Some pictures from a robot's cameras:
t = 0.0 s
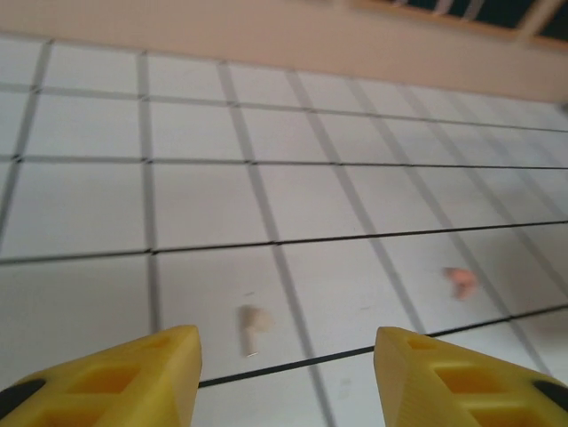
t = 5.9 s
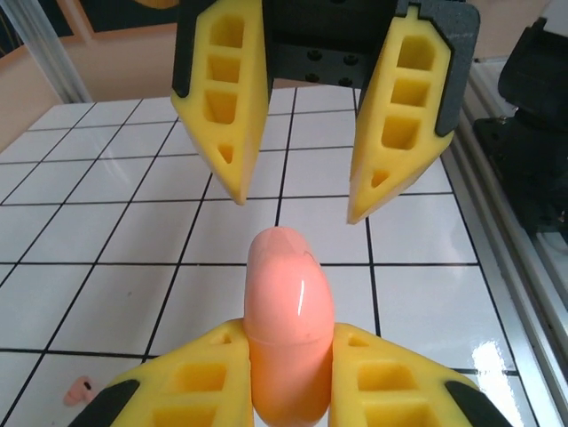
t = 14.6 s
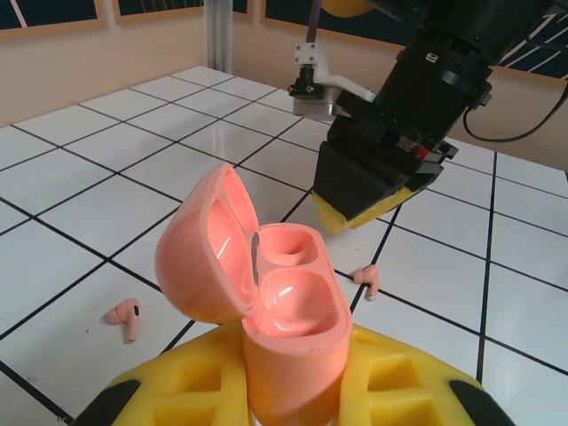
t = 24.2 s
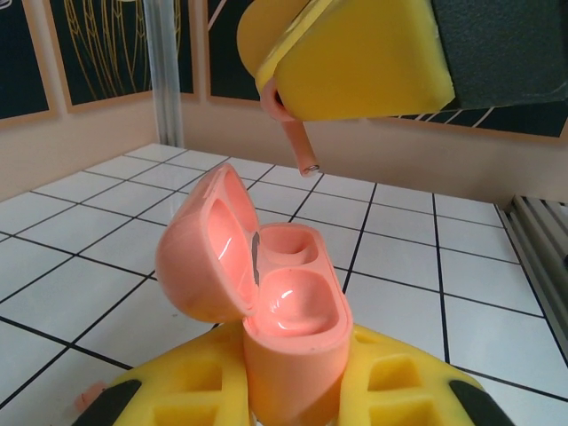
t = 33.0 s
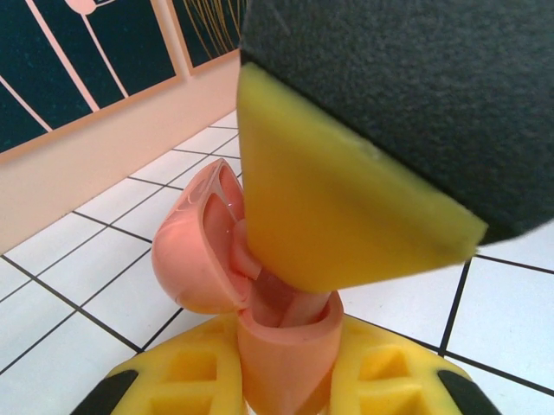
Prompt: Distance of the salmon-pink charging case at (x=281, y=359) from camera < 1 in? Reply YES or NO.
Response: NO

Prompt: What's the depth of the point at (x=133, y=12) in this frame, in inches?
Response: 20.6

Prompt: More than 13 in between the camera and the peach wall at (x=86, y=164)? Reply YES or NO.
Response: YES

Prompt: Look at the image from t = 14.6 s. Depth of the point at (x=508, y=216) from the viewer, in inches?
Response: 16.4

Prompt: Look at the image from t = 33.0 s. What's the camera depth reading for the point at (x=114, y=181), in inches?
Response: 21.4

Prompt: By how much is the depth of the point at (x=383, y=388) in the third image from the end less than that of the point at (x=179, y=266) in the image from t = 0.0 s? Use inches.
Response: 7.6

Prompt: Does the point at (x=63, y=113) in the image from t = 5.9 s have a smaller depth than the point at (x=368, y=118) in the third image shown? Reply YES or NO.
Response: NO

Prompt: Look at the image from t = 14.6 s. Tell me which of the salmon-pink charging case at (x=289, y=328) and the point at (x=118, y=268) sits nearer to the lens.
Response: salmon-pink charging case at (x=289, y=328)

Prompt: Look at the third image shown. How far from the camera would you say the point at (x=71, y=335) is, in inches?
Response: 9.6

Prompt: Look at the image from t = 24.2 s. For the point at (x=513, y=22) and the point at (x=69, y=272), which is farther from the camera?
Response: point at (x=69, y=272)

